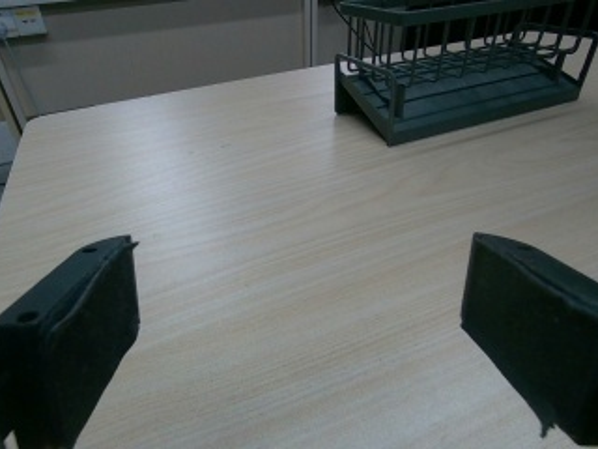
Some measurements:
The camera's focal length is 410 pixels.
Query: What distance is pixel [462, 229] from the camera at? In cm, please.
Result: 29.1
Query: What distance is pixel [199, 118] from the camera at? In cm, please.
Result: 48.4
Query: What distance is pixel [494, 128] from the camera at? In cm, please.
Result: 43.9
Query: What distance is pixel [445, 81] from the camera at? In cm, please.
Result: 45.8
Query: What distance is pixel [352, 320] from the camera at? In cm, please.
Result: 22.2
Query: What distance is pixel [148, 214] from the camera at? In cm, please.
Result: 31.0
